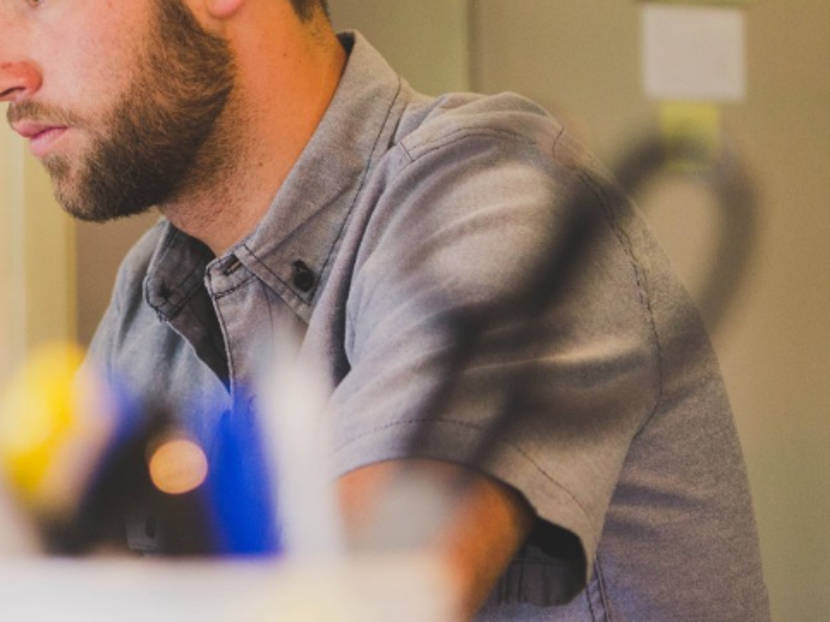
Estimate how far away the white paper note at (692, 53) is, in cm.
194.8
